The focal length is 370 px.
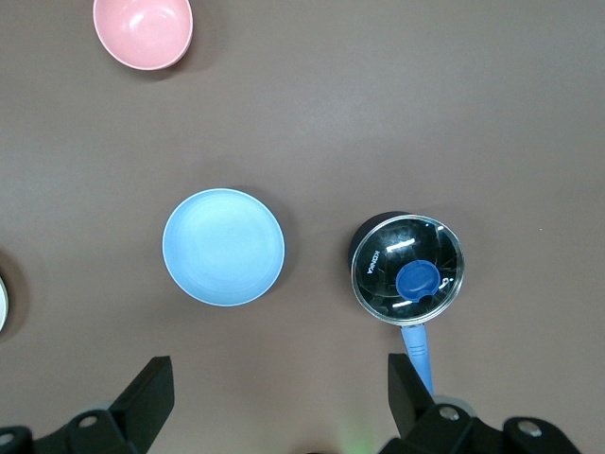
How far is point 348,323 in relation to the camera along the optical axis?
651mm

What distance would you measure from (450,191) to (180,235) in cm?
45.8

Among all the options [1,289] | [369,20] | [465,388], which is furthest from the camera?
[465,388]

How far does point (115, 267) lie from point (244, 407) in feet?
1.132

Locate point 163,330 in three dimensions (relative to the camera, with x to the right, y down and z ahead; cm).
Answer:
(-25.3, 18.2, 64.9)

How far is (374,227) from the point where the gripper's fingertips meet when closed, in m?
0.382

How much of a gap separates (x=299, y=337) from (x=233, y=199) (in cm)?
27.0

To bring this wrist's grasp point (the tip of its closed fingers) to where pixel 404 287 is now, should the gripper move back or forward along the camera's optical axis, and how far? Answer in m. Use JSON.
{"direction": "forward", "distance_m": 0.334}

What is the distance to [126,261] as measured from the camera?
2.051ft

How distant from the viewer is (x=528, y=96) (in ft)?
1.910

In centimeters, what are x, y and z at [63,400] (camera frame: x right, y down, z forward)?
(-44.8, 32.0, 67.3)

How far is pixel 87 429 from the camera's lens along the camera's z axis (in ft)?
0.327

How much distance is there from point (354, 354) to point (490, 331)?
247 millimetres

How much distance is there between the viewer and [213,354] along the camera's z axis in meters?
0.658

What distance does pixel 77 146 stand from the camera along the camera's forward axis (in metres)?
0.588

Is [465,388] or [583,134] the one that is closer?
[583,134]

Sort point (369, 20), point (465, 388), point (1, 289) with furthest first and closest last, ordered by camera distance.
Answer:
point (465, 388) > point (1, 289) > point (369, 20)

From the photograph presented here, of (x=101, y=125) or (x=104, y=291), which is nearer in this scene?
(x=101, y=125)

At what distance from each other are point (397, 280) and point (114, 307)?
486 millimetres

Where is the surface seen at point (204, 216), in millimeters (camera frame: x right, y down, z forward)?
(-167, -21, 611)

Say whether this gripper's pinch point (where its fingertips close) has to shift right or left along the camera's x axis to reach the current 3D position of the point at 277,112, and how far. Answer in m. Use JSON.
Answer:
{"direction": "left", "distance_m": 0.033}

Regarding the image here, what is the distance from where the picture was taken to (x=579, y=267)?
636 mm

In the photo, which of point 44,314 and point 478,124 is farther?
point 44,314

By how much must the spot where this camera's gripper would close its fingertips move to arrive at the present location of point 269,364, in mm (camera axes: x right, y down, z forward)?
(-53, 188, 500)

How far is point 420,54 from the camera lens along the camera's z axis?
0.568 metres

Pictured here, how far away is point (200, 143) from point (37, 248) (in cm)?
33.5

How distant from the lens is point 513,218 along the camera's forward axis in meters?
0.619
